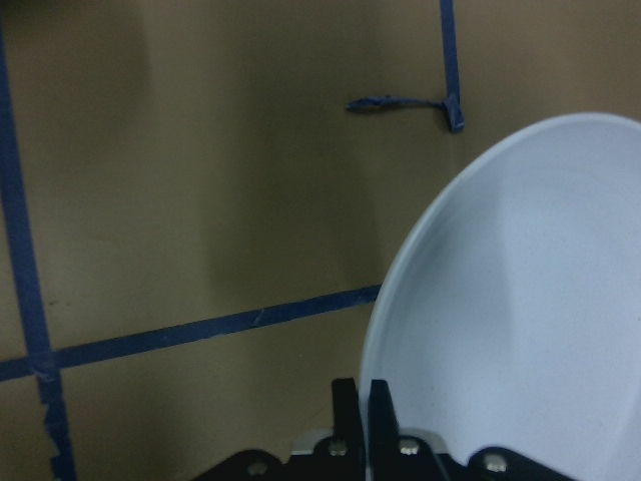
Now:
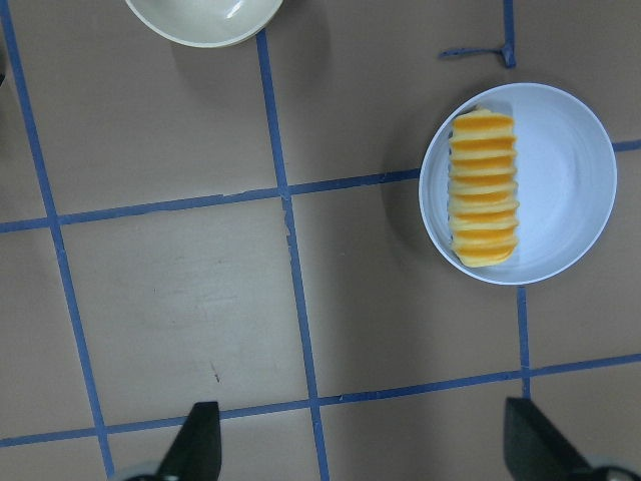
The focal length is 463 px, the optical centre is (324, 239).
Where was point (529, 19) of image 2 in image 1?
[480, 57]
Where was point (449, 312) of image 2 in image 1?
out of view
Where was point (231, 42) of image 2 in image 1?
out of view
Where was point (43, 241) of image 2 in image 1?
out of view
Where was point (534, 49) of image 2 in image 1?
[488, 104]
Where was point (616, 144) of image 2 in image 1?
hidden
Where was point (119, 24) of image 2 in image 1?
out of view
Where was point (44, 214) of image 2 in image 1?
out of view
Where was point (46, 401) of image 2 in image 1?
out of view
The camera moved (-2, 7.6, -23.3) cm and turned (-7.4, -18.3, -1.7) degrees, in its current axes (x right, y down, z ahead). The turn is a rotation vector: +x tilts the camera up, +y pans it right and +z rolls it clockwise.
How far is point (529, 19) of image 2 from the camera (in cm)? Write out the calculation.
Same point in image 1: (480, 57)
Lens distortion: small
Corrected for the turn = (480, 57) rotated by (7.4, 18.3, 1.7) degrees = (700, -53)
Parallax in x = 700 - 529 = 171 px
Pixels from centre = 700 - 324 = 376 px
Depth = (focal length * move right - pixels from centre * move ahead) / parallax = (463 * (-2) - 376 * (-23.3)) / 171 = (-926 - (-8760.8)) / 171 = 7834.8 / 171 = 45.8 cm
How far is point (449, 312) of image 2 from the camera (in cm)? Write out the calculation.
Same point in image 1: out of view, so can't triangulate
Estimated depth ≈ 51.0 cm
